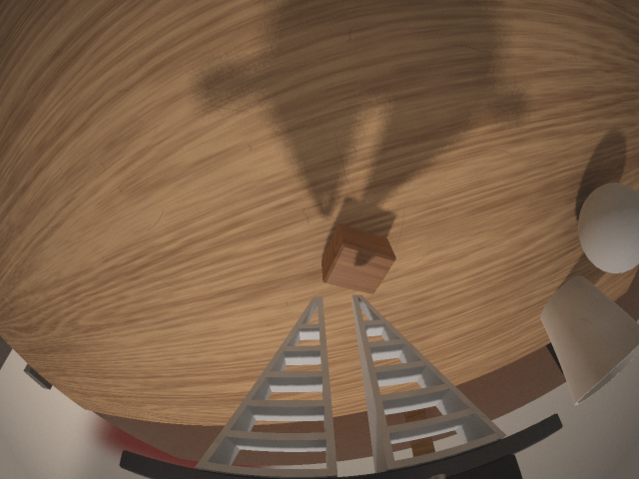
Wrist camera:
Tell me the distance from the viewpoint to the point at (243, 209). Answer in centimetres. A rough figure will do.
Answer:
12
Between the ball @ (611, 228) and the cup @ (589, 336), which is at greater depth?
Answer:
cup
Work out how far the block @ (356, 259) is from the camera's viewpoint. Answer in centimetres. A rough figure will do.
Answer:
11
